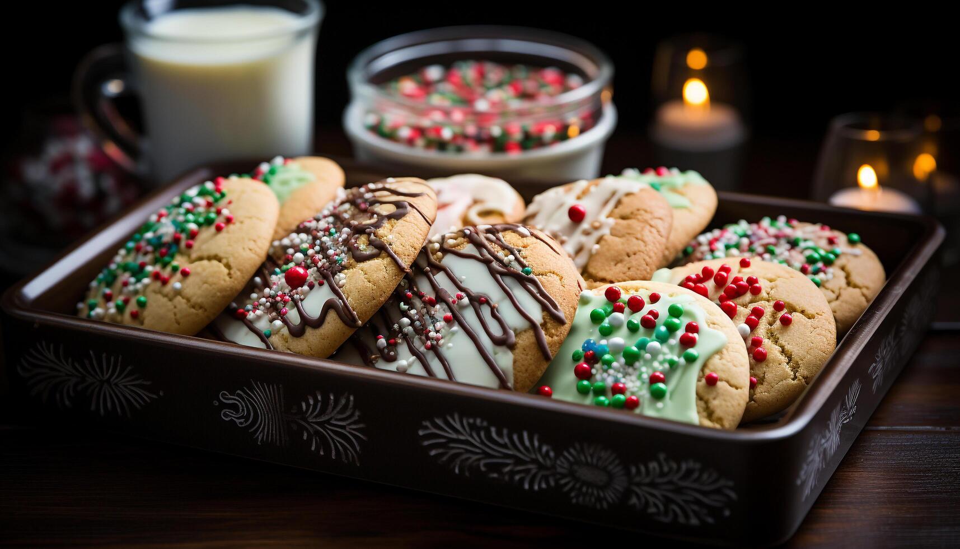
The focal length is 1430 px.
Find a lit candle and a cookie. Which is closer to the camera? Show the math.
Lit candle: pixel (874, 195), depth ≈ 62.5 cm
Cookie: pixel (475, 311), depth ≈ 47.5 cm
Depths: 47.5 < 62.5
Closer: cookie
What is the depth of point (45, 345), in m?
0.488
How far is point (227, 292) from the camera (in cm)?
50.1
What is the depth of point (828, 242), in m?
0.536
